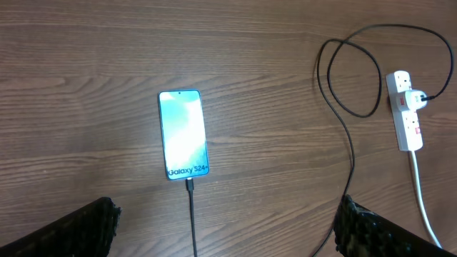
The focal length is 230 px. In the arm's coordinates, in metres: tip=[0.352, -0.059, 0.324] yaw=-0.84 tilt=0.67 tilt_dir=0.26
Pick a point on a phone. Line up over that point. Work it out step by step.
Phone: pixel (180, 102)
Spot straight below the gripper: (164, 170)
Gap right in the image ≈ 0.021 m
Gap up in the image ≈ 0.121 m
Image right, in the arm's axes = (cos(yaw), sin(yaw)) = (cos(-0.84), sin(-0.84)) = (0.667, -0.745)
Image up, in the arm's axes = (-sin(yaw), cos(yaw)) = (0.745, 0.667)
Move = gap right · image right + gap up · image up = 0.021 · (0.667, -0.745) + 0.121 · (0.745, 0.667) = (0.104, 0.065) m
Goal = tip + move = (0.352, -0.059) + (0.104, 0.065) = (0.456, 0.006) m
Length of the move = √(0.104² + 0.065²) = 0.123 m
Lined up to begin with (within 0.02 m)? 0.123 ≥ 0.02, so no
